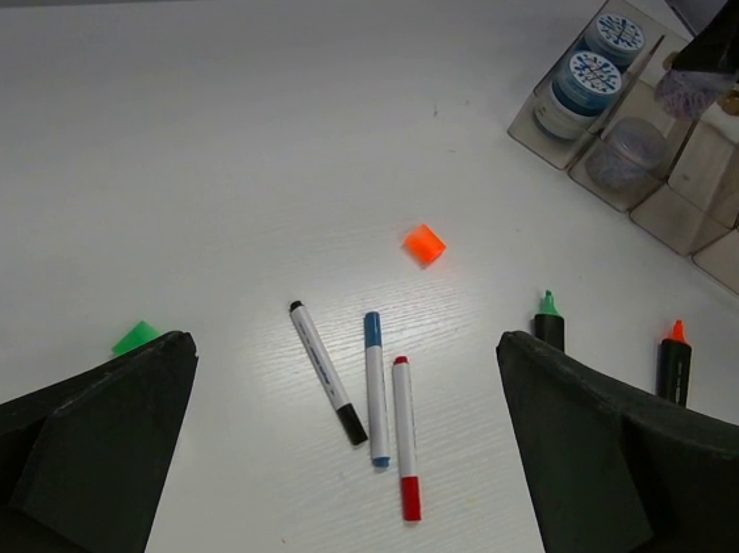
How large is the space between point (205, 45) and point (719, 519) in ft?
1.88

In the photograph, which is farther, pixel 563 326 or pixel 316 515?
pixel 563 326

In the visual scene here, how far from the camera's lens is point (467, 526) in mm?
375

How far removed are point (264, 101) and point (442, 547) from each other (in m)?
0.42

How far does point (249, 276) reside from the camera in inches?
16.67

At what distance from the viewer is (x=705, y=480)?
60 millimetres

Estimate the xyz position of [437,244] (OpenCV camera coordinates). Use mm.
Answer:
(61, -28, 466)

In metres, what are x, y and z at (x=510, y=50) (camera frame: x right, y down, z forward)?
(0.172, -0.276, 0.630)

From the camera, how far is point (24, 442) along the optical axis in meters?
0.08

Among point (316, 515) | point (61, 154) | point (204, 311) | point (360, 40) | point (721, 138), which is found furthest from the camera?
point (721, 138)

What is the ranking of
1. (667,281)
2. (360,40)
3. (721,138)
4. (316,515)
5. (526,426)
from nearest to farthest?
(526,426), (316,515), (667,281), (360,40), (721,138)

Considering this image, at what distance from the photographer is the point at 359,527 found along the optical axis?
358 mm

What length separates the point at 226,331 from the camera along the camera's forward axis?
1.308 feet

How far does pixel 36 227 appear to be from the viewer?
401 millimetres

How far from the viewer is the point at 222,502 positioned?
0.35 metres

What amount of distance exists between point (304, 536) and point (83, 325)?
0.728 ft

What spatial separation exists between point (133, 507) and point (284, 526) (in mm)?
265

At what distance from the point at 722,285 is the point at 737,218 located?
76mm

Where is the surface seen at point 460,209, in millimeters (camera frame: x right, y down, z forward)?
(89, -65, 503)

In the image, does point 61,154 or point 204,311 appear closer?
point 204,311

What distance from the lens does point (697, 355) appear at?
1.602 feet

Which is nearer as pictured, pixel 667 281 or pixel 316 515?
pixel 316 515

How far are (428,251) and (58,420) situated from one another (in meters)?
0.40
